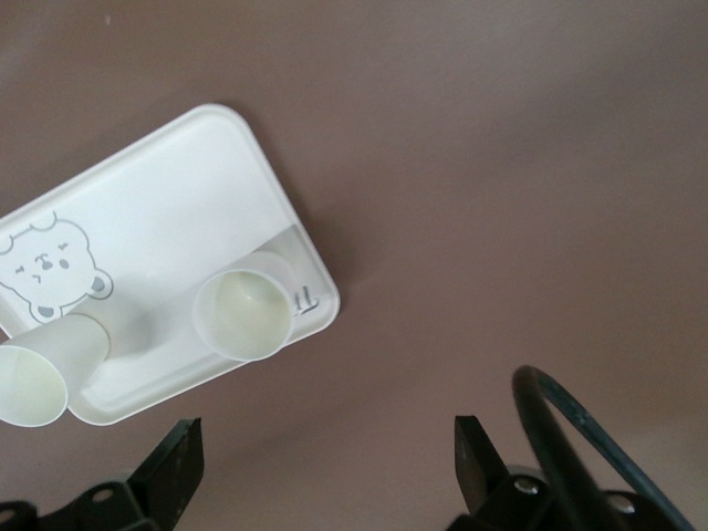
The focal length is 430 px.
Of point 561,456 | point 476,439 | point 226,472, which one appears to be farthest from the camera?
point 226,472

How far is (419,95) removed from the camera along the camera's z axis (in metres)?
0.349

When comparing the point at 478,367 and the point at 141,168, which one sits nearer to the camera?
the point at 141,168

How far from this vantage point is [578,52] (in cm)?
33.8

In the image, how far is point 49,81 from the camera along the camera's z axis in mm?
346

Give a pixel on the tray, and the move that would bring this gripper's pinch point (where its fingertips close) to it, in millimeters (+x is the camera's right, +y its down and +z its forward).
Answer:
(167, 209), offset (-155, -111, 211)

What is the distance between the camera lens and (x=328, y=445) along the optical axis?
18.09 inches

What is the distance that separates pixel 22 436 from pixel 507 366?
0.518 metres

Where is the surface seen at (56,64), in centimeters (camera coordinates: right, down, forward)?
(-24.2, -16.4, 34.2)

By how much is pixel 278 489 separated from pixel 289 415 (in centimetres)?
10.2

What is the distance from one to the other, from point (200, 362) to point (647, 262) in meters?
0.437

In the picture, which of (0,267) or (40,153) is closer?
(40,153)

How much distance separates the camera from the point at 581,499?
0.081 m

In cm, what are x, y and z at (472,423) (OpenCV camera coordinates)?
(3.8, 5.1, 13.8)

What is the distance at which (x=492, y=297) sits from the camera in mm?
404

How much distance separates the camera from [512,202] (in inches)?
14.79

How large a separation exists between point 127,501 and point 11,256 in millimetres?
394

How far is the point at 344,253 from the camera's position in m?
0.392
